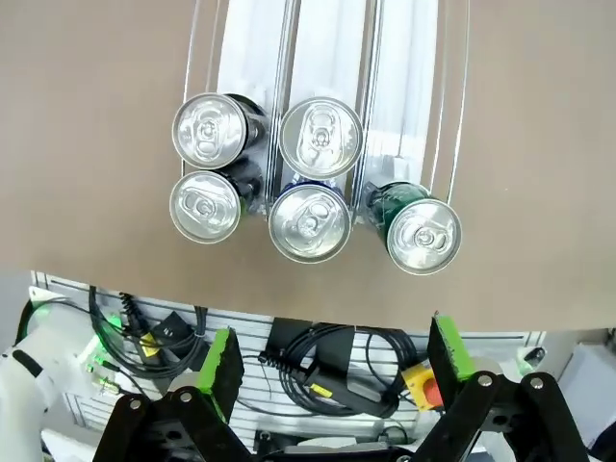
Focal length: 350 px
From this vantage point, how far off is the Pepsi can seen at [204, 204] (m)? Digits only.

0.232

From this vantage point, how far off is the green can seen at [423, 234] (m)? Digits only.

0.217

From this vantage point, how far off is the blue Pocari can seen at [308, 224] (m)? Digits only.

0.217

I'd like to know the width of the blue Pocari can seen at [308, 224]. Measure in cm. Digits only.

5.1

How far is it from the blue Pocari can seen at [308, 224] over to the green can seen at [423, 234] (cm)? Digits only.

7.5

